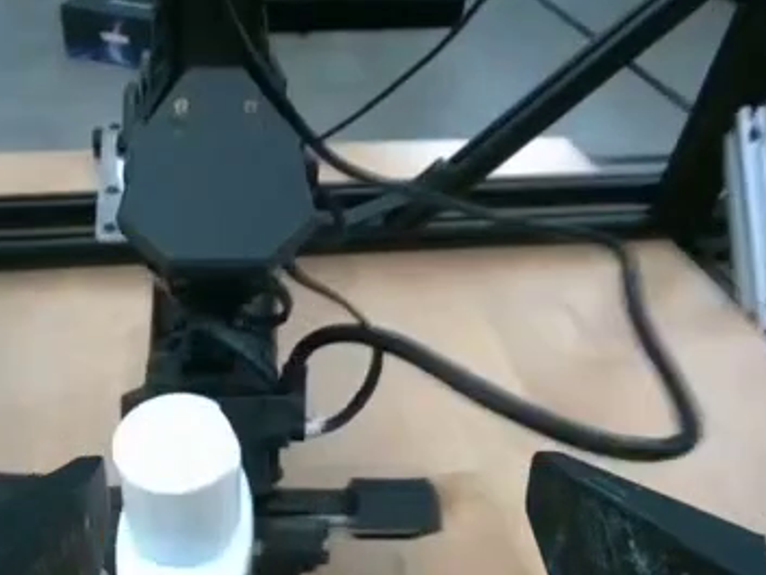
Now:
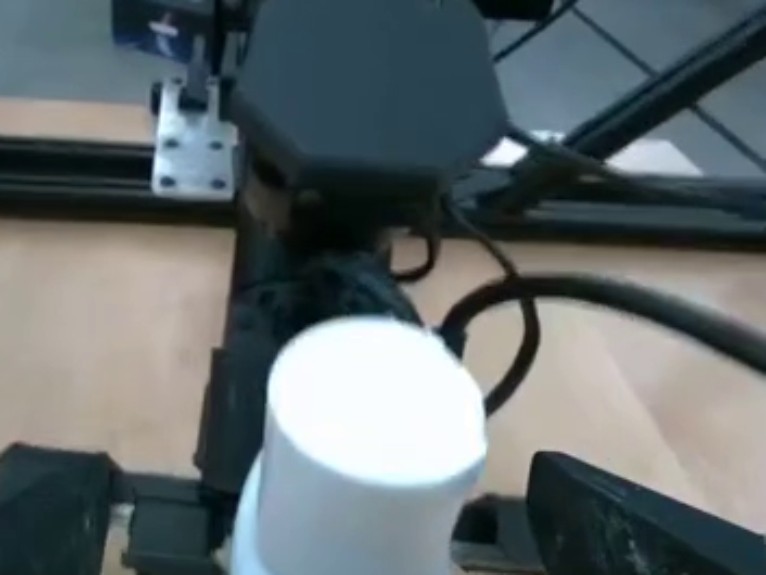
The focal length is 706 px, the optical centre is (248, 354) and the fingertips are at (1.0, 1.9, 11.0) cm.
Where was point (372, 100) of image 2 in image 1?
[221, 218]
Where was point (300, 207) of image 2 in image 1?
[177, 288]
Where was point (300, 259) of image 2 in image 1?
[191, 317]
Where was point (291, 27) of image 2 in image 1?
[158, 161]
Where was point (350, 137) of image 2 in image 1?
[206, 247]
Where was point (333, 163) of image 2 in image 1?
[190, 263]
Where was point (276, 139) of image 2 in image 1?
[150, 247]
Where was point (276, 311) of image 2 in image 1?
[181, 355]
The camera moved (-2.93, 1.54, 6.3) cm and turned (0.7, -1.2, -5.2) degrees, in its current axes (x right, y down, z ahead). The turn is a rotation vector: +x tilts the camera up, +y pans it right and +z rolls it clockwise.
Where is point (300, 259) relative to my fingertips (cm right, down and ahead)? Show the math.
Match in image 1: (191, 317)
Lens distortion: small
Corrected for the turn = (191, 317) rotated by (-0.7, 1.2, 5.2) degrees = (209, 321)
Disparity in x = 209 - 300 = -91 px
Pixels from centre = 209 - 248 = -39 px
Depth = (focal length · move right - pixels from centre · move ahead) / disparity = (706 · (-2.93) - (-39) · 6.3) / (-91) = (-2068.58 - (-245.7)) / (-91) = -1822.88 / (-91) = 20.0 cm
Right of the camera = (x - centre x) · depth / focal length = (300 - 248) · 20.0 / 706 = 1.5 cm
Down from the camera = (y - centre y) · depth / focal length = (259 - 354) · 20.0 / 706 = -2.7 cm
Offset = (right, down, depth) - fingertips = (1.5, -2.7, 20.0) - (1.0, 1.9, 11.0) = (0.5, -4.6, 9.0) cm
Would closing now pinch that exact spot? no
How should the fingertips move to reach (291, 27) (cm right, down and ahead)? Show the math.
Match in image 1: (158, 161)
Lens distortion: small
Corrected for the turn = (158, 161) rotated by (-0.7, 1.2, 5.2) degrees = (191, 164)
Disparity in y = 164 - 27 = 137 px
Pixels from centre = 164 - 354 = -190 px
Depth = (focal length · move down - pixels from centre · move ahead) / disparity = (706 · 1.54 - (-190) · 6.3) / 137 = (1087.24 - (-1197)) / 137 = 2284.24 / 137 = 16.7 cm
Right of the camera = (x - centre x) · depth / focal length = (291 - 248) · 16.7 / 706 = 1.0 cm
Down from the camera = (y - centre y) · depth / focal length = (27 - 354) · 16.7 / 706 = -7.7 cm
Offset = (right, down, depth) - fingertips = (1.0, -7.7, 16.7) - (1.0, 1.9, 11.0) = (0.0, -9.6, 5.7) cm
Would closing now pinch that exact spot? no
